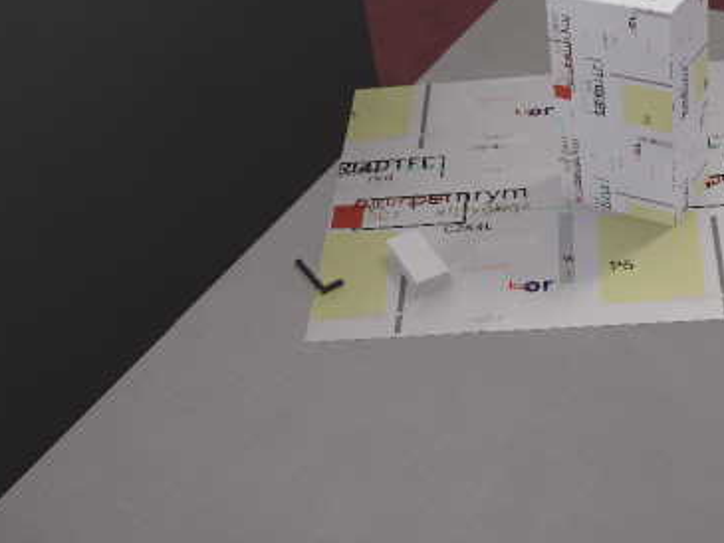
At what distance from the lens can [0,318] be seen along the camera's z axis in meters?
1.075

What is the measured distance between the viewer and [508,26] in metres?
1.194

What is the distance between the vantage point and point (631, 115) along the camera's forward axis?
0.899 m

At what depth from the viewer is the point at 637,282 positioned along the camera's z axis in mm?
897

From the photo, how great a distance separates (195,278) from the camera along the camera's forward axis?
4.165 ft

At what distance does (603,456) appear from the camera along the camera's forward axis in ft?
2.566

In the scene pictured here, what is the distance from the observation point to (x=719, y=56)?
1100 mm

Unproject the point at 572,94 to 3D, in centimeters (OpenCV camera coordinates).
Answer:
(14.5, -12.2, 91.8)

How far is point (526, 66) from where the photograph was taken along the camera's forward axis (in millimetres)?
1137

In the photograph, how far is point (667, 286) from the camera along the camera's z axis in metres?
0.889
